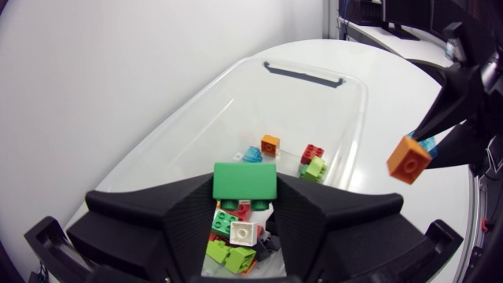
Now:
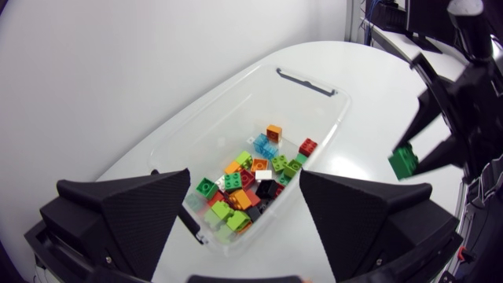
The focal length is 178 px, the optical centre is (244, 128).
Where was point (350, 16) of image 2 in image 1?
[326, 16]
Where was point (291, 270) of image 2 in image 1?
out of view
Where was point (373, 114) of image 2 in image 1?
[371, 107]
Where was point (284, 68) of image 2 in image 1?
[273, 61]
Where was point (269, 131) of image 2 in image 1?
[264, 143]
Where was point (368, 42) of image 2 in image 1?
[344, 39]
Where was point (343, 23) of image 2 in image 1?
[319, 23]
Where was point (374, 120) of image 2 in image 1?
[374, 114]
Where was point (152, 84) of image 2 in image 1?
[117, 101]
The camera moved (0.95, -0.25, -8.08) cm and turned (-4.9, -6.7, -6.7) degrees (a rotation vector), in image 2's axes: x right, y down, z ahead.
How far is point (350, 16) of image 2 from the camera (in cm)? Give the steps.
In image 1: (326, 16)
Lens distortion: too large to triangulate
Depth by eye ≈ 62.9 cm
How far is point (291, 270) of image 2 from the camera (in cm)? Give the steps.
In image 1: out of view, so can't triangulate
Depth by eye ≈ 23.3 cm
